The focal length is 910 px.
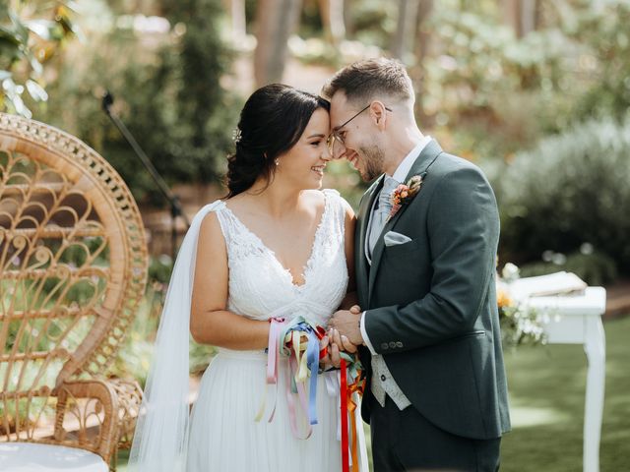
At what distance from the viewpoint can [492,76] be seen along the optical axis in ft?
49.6

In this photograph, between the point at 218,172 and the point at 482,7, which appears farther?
the point at 482,7

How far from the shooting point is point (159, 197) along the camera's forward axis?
10.5 metres

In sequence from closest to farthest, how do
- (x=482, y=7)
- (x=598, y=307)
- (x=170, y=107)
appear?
(x=598, y=307), (x=170, y=107), (x=482, y=7)

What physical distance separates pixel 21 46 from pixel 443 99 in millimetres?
11167

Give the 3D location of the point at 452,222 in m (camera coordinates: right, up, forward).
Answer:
(0.39, 0.04, 2.62)

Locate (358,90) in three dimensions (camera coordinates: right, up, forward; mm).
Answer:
(137, 454, 2861)

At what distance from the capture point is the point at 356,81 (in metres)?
2.88

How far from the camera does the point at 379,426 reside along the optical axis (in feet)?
9.46

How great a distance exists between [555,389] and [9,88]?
3.92 m

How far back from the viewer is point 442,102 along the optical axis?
14.8 m

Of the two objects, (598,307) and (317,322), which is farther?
(598,307)

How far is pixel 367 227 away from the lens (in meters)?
2.98

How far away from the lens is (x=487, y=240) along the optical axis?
8.63ft

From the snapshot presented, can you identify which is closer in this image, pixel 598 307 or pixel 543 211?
pixel 598 307

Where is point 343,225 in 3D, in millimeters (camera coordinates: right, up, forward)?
(100, 37, 3254)

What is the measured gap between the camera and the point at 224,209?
10.0ft

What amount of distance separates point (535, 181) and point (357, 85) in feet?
23.6

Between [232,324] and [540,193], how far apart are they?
23.5ft

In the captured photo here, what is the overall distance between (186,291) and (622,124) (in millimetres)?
9146

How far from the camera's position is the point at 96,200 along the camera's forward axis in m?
3.53

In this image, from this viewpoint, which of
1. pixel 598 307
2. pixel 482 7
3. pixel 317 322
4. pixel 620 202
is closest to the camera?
pixel 317 322

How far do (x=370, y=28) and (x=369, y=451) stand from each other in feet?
78.0
